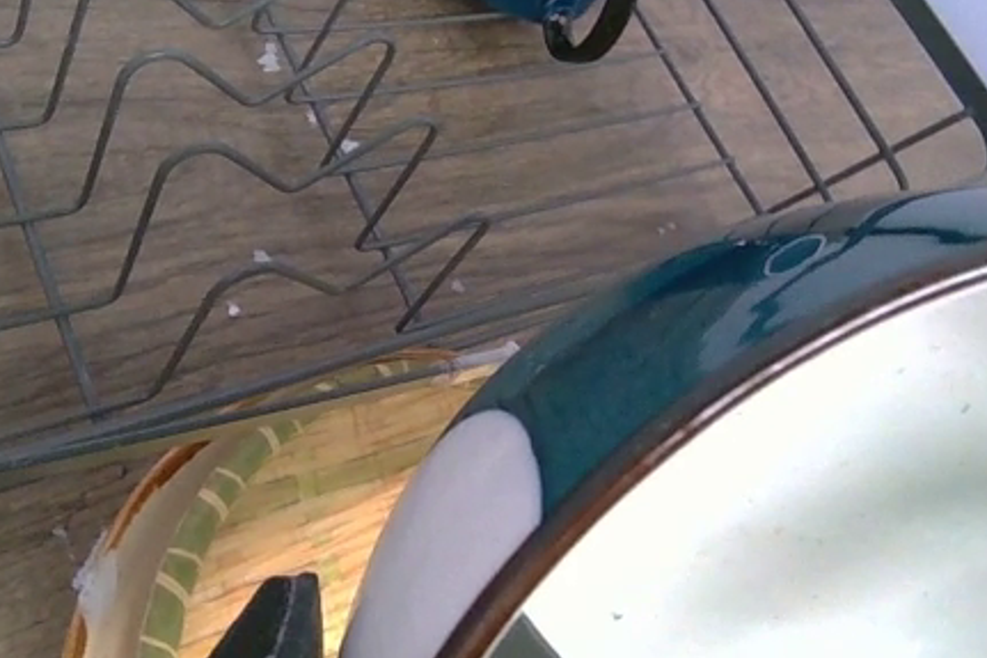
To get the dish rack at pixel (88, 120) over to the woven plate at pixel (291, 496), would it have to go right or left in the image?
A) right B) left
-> A
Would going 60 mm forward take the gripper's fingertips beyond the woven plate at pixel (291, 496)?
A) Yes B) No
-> B
